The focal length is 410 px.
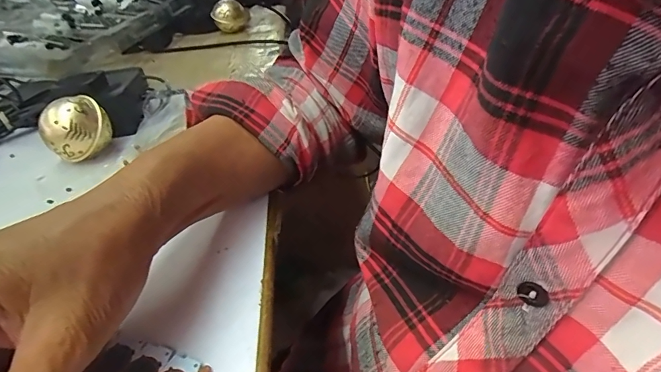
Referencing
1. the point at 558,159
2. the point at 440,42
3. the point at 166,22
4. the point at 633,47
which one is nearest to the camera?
the point at 633,47

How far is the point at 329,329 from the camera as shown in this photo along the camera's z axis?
0.39 metres

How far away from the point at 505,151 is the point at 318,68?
0.20 metres

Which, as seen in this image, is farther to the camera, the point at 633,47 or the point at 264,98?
the point at 264,98

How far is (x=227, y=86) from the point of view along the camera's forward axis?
29.4cm

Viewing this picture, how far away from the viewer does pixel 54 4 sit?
0.73 m

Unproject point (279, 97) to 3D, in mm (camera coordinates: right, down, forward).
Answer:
(-35, -62, 289)

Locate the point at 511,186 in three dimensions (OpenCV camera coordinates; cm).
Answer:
(6.8, 0.0, 15.1)

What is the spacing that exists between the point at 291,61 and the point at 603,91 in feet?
0.86

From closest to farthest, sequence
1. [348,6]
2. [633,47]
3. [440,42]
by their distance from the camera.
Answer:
1. [633,47]
2. [440,42]
3. [348,6]

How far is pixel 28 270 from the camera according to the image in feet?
0.50

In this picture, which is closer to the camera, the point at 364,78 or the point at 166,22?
the point at 364,78

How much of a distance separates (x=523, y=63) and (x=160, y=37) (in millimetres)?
680

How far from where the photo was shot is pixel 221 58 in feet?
2.05

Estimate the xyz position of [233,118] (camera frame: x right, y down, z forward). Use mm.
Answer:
(-63, -44, 271)

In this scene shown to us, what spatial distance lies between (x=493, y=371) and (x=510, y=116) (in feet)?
0.37

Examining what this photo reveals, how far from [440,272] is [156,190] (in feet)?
0.47

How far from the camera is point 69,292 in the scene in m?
0.16

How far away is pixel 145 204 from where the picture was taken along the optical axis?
0.19 metres

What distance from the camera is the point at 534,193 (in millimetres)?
150

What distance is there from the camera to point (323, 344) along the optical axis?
1.261 feet

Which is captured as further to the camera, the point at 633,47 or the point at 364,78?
the point at 364,78

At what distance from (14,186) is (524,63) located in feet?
1.38
